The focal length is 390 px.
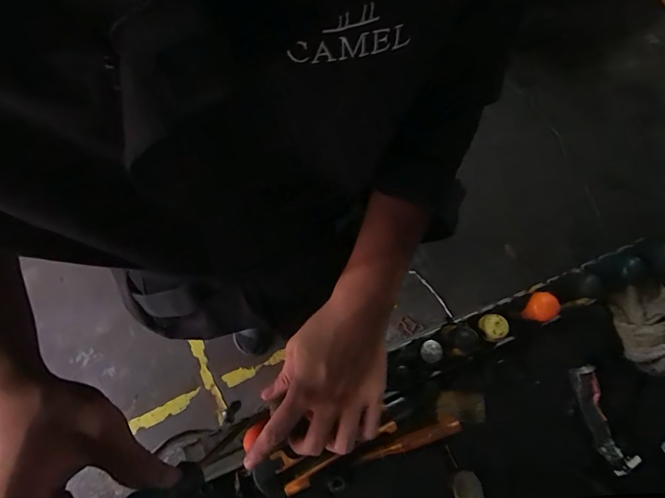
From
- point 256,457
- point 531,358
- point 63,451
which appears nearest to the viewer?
point 63,451

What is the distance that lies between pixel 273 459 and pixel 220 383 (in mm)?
1036

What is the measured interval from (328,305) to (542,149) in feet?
5.184

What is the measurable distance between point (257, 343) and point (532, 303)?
1048 mm

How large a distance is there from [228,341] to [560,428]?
1141 millimetres

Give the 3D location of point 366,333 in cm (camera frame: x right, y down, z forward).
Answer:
(2.9, 7.2, 32.8)

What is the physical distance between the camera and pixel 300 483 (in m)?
0.361

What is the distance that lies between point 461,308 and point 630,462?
99.8cm

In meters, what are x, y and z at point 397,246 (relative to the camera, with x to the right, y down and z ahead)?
(0.056, -0.002, 0.336)

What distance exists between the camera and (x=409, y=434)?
0.379 meters

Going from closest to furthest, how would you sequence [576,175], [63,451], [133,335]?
[63,451] < [133,335] < [576,175]

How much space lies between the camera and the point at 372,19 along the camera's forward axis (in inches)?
6.54

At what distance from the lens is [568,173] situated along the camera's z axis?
160.1 cm

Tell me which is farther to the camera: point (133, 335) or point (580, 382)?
point (133, 335)

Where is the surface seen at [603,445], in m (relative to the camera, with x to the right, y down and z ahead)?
(0.273, 0.198, 0.389)

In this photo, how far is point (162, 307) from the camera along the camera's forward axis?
415 mm

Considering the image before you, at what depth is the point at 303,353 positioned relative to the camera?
0.332 metres

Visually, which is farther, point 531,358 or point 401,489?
point 531,358

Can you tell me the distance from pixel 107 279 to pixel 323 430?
1.299 metres

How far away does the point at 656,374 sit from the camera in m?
0.405

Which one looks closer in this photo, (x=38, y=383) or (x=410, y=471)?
(x=38, y=383)

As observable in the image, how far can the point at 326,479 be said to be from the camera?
1.224ft

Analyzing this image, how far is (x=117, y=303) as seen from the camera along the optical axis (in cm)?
136.3
